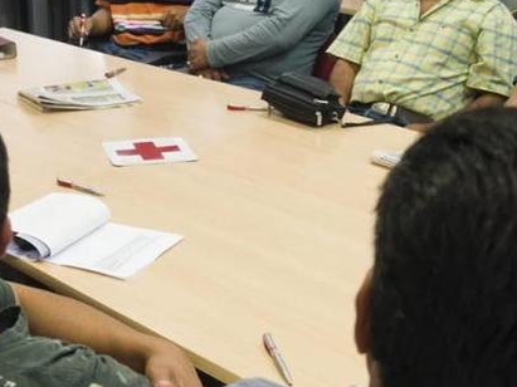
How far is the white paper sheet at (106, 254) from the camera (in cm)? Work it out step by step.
Opposite edges: (48, 261), (181, 236)
Actual size ≈ 26.7 cm
Size in the image = √((181 − 48)² + (261 − 236)²) = 135 px
Focal length ≈ 940 px
Distance from the camera = focal length × actual size / size in the image = 940 × 26.7 / 135 = 185.9 cm
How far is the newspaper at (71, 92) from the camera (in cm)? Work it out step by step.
Opposite edges: (25, 100), (131, 91)
Actual size ≈ 31.4 cm
Size in the image = √((131 − 25)² + (100 − 91)²) = 106 px
Distance from the camera = focal length × actual size / size in the image = 940 × 31.4 / 106 = 278.5 cm
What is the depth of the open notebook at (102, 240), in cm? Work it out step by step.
Opposite edges: (10, 213), (172, 247)
Actual size ≈ 32.9 cm
Size in the image = √((172 − 10)² + (247 − 213)²) = 166 px
Distance from the camera = focal length × actual size / size in the image = 940 × 32.9 / 166 = 186.3 cm
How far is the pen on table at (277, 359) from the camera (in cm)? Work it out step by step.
Opposite edges: (264, 332), (292, 386)
Actual size ≈ 9.5 cm
Size in the image = √((292 − 264)² + (386 − 332)²) = 61 px
Distance from the camera = focal length × actual size / size in the image = 940 × 9.5 / 61 = 146.4 cm
